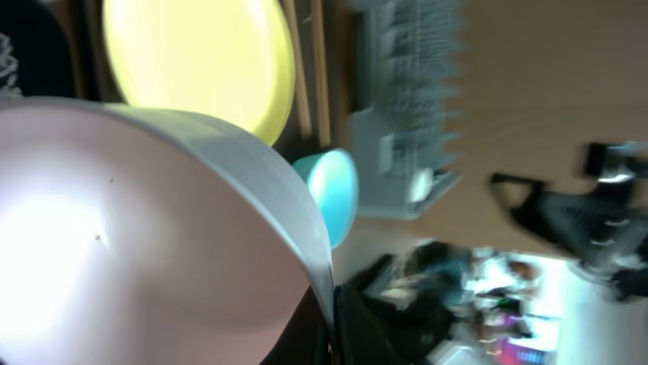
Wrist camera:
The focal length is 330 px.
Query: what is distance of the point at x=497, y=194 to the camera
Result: 38.9 cm
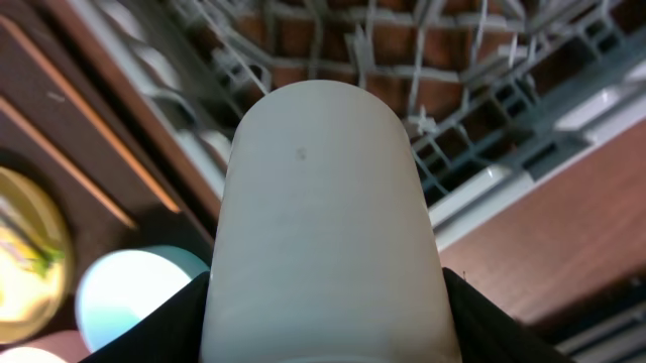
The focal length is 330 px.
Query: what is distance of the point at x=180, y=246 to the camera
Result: 29.9 cm
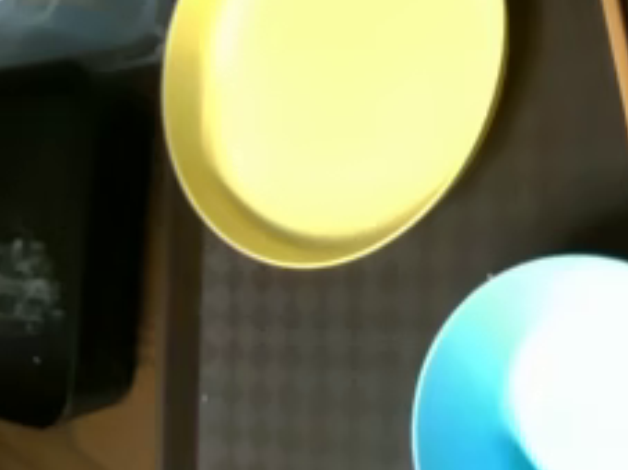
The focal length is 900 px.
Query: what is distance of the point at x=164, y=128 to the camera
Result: 46.5 cm
